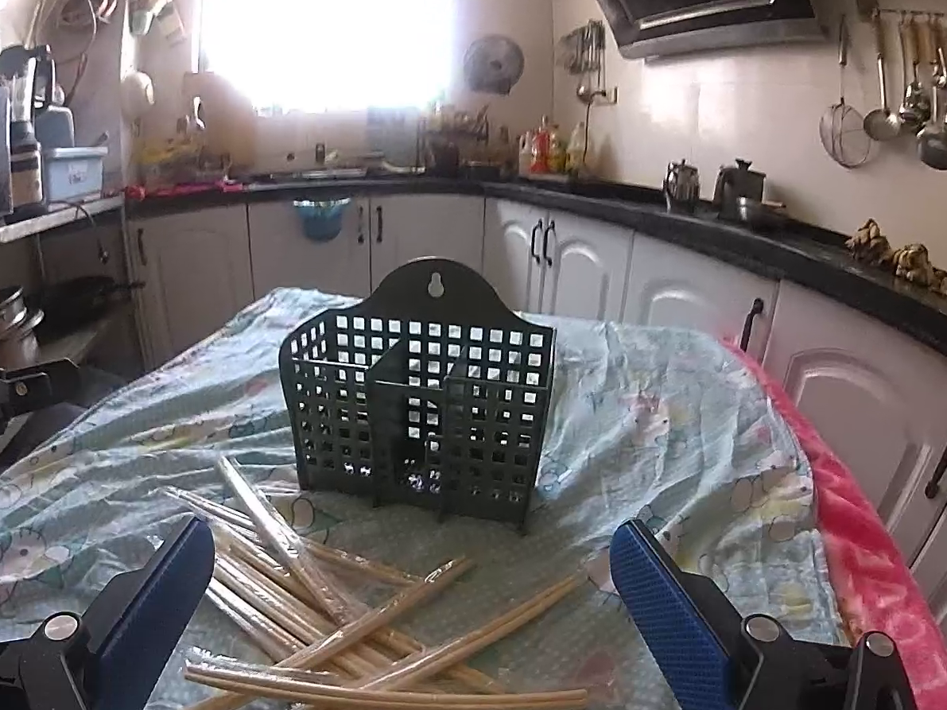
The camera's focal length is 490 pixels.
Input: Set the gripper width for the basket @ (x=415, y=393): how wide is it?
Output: Looks like 0.18 m.
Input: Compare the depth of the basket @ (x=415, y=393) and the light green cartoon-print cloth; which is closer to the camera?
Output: Pretty sure it's the basket.
